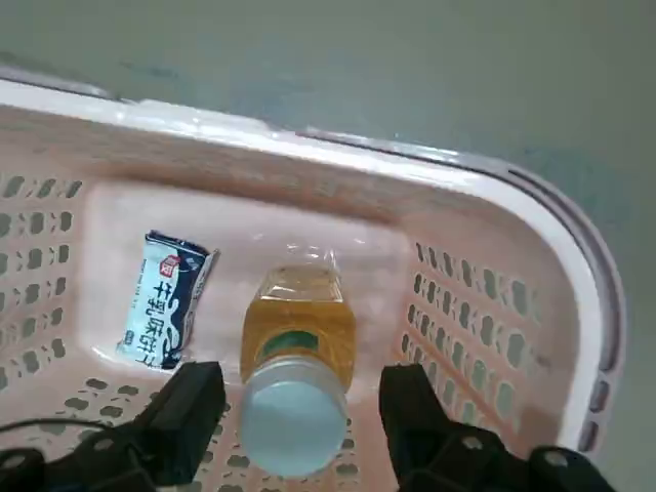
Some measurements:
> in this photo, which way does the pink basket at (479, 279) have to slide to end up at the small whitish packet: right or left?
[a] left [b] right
a
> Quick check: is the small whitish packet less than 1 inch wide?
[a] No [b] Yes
a
